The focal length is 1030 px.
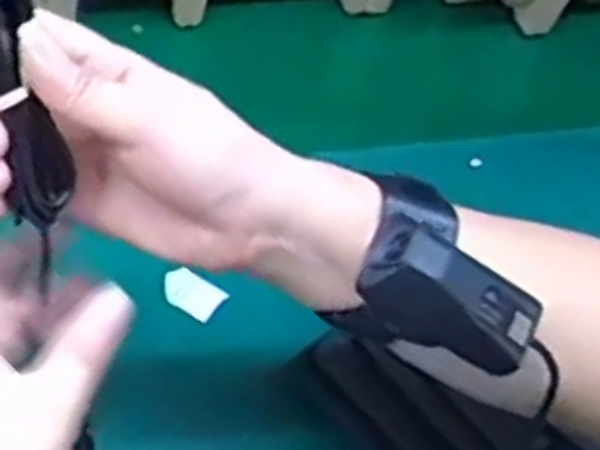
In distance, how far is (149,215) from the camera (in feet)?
1.251

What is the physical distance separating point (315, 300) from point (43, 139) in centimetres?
12.6

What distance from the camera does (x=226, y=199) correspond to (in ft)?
1.227

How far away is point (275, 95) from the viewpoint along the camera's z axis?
0.772 m

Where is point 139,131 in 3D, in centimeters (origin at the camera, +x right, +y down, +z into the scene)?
(-5.6, -3.3, 35.8)

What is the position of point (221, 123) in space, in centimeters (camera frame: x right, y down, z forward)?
(-2.9, -3.7, 37.9)

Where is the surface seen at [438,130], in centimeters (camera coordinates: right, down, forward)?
(10.1, -7.2, 80.9)

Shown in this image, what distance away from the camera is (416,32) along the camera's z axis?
0.771m

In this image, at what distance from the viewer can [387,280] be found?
1.203 feet

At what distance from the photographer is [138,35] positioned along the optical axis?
0.717 meters

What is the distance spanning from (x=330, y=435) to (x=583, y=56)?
0.396 metres

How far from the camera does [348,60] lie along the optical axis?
2.547 ft

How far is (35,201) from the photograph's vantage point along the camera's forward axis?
1.219 feet

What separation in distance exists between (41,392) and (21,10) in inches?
5.36

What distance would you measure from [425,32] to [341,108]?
0.080 meters

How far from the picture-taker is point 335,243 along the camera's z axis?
0.398 metres
